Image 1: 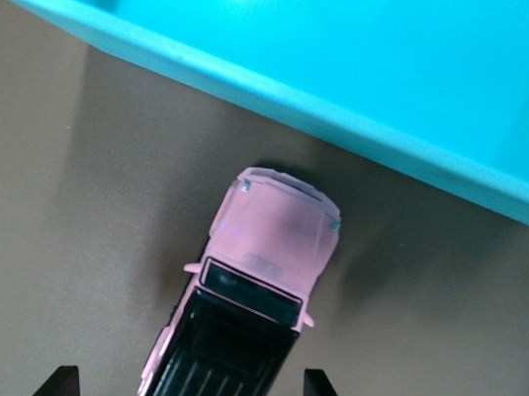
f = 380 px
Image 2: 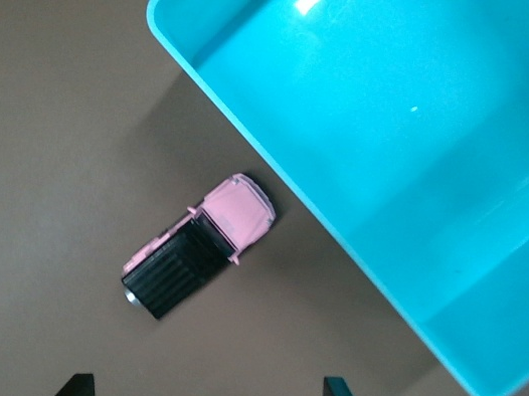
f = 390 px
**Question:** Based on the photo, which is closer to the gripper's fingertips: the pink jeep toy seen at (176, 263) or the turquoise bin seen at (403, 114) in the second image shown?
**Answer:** The pink jeep toy

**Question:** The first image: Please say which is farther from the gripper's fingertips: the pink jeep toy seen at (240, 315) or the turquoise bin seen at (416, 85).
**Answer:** The turquoise bin

